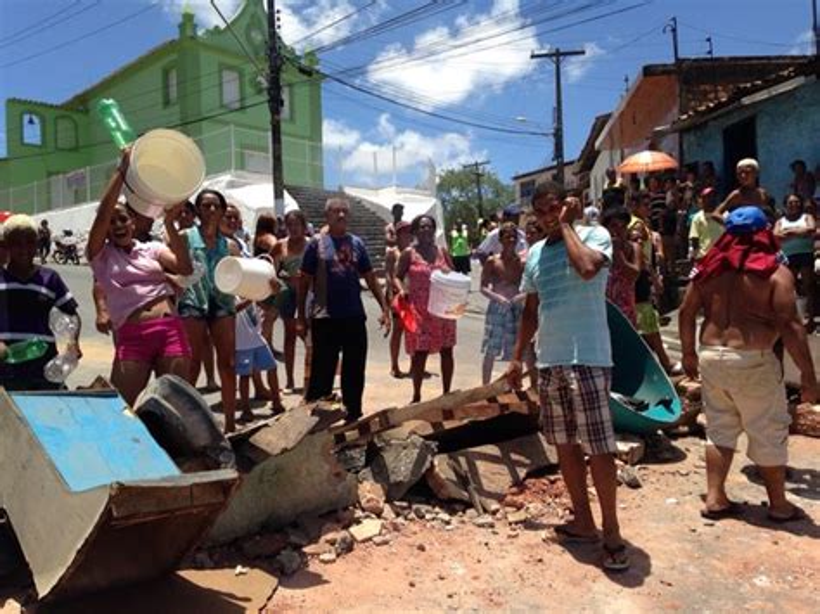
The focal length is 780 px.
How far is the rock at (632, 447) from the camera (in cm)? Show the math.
Opposite edges: (630, 434), (630, 465)
Real size ~ 20.5 cm
Apparent size = 465 - 434 = 31 px
Distance from the camera = focal length * real size / apparent size = 780 * 20.5 / 31 = 515.8 cm
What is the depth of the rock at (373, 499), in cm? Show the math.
Opposite edges: (372, 480), (372, 514)
Real size ~ 19.2 cm
Apparent size = 514 - 480 = 34 px
Distance from the camera = focal length * real size / apparent size = 780 * 19.2 / 34 = 440.5 cm
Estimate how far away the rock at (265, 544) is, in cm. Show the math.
Opposite edges: (242, 551), (289, 540)
Real size ~ 23.4 cm
Apparent size = sqrt((289 - 242)**2 + (551 - 540)**2) = 48 px
Distance from the camera = focal length * real size / apparent size = 780 * 23.4 / 48 = 380.2 cm
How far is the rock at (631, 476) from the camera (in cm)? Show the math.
Opposite edges: (620, 464), (635, 489)
Real size ~ 18.0 cm
Apparent size = sqrt((635 - 620)**2 + (489 - 464)**2) = 29 px
Distance from the camera = focal length * real size / apparent size = 780 * 18.0 / 29 = 484.1 cm
